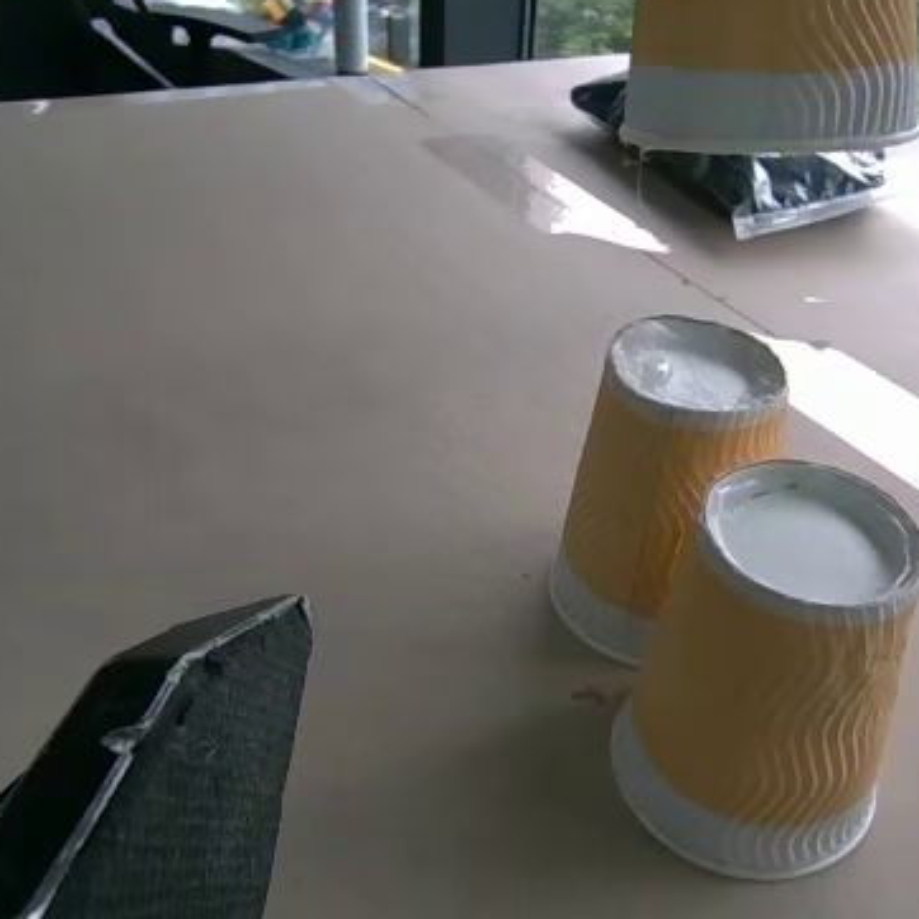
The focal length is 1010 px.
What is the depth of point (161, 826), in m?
0.068
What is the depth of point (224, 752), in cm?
7.9
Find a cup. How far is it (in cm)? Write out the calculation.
Position in the image: (752, 727)
Endpoints: (723, 874), (806, 463)
Apparent size = sqrt((806 - 723)**2 + (874 - 463)**2) = 419 px
Physical size ~ 10.1 cm
Depth = focal length * physical size / apparent size = 1010 * 10.1 / 419 = 24.3 cm
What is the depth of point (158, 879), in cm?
6.7
